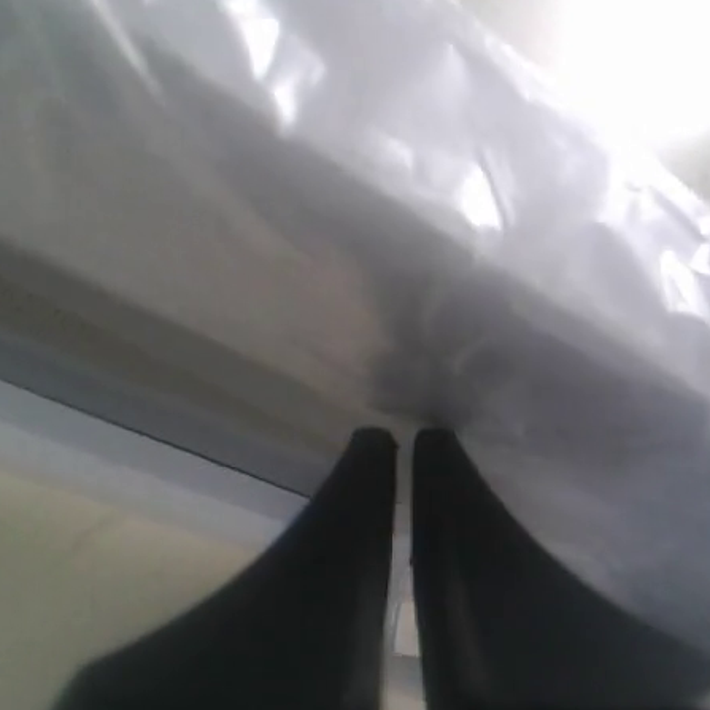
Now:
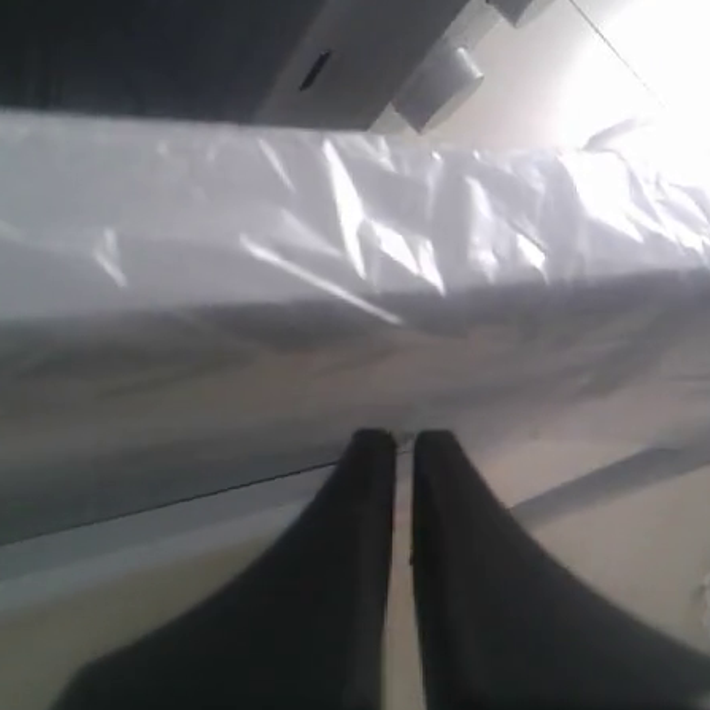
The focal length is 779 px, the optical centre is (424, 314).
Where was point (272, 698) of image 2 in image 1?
on the gripper
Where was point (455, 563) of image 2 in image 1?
on the gripper
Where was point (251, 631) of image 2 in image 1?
on the gripper
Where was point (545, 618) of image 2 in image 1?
on the gripper
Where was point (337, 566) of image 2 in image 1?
on the gripper
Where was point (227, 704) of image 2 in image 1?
on the gripper
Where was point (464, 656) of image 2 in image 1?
on the gripper
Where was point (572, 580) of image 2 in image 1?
on the gripper
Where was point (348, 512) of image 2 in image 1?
on the gripper
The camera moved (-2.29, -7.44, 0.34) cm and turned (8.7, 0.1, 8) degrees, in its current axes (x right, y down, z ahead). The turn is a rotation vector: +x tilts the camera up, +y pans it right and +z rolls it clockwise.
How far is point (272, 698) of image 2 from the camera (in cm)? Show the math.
Same point in image 1: it moves with the camera, so can't triangulate
Estimated depth ≈ 5.2 cm
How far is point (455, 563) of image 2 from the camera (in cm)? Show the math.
Same point in image 1: it moves with the camera, so can't triangulate
Estimated depth ≈ 7.8 cm
